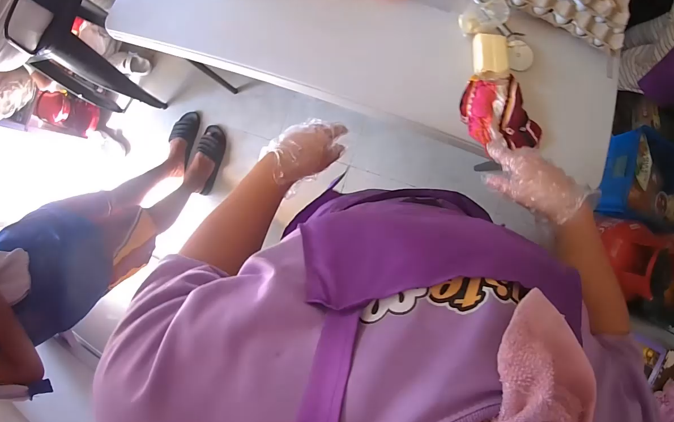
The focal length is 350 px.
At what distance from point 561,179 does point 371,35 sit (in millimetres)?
436

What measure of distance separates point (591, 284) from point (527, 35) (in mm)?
490

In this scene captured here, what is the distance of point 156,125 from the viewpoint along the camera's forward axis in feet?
4.609

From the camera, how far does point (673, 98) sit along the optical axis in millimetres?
840

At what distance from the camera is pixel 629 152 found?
987 mm

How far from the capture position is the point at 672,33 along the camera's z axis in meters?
0.576

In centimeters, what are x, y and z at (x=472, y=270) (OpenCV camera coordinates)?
(8.3, 3.9, 20.4)

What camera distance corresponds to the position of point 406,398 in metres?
0.144

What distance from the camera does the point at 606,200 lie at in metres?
1.148

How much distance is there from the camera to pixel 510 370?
0.133m

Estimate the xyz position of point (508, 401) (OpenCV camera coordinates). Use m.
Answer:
(0.075, 0.091, 0.129)

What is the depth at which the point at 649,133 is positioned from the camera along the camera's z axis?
0.973m

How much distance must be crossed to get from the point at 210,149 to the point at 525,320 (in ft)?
4.478

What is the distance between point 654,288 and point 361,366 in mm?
1208

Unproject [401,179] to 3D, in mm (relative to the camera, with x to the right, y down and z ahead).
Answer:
(243, -119, 1291)

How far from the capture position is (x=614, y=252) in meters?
0.875

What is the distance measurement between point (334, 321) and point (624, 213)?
1.452 meters
